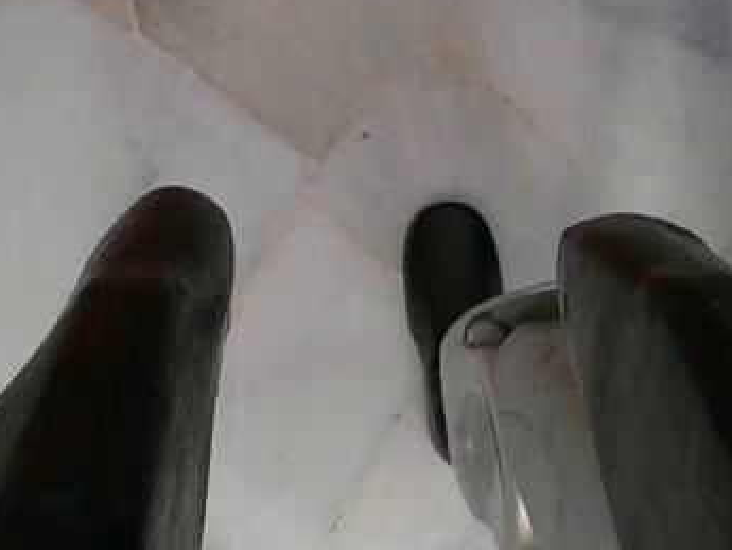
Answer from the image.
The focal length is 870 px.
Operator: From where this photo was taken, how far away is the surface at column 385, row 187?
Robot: approx. 636 millimetres
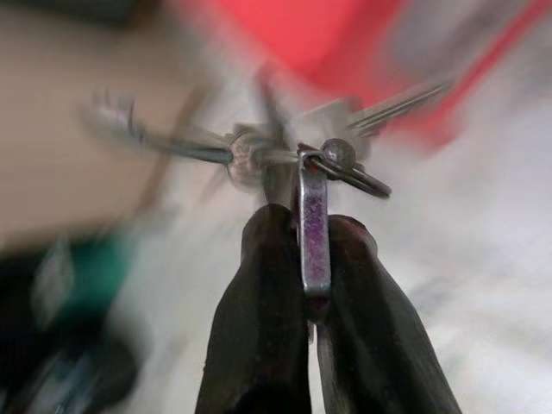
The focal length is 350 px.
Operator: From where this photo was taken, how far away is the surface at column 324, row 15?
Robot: approx. 274 millimetres
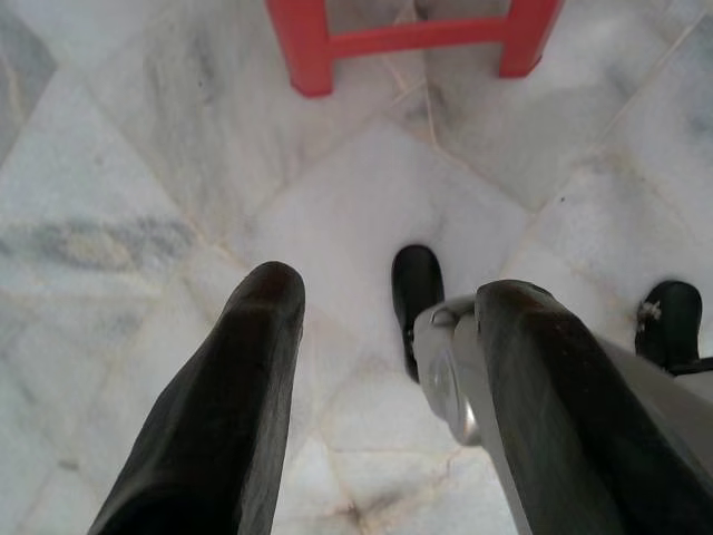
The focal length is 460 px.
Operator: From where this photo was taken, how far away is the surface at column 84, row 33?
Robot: approx. 641 millimetres
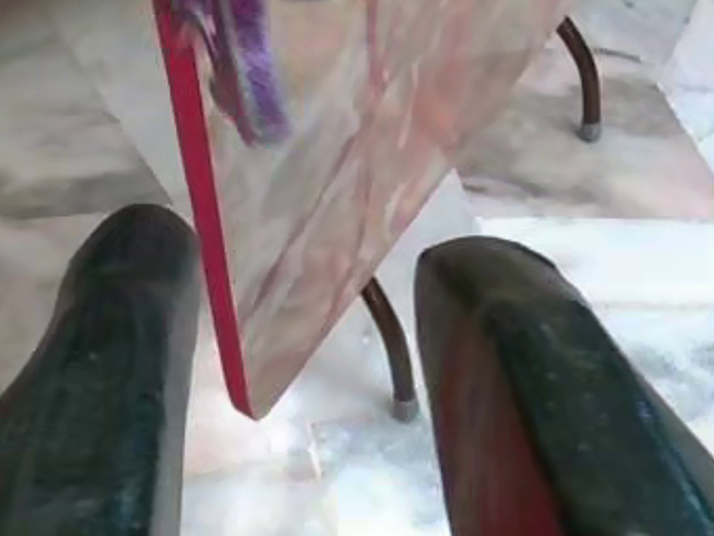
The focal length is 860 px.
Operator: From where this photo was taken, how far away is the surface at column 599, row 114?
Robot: approx. 1054 millimetres
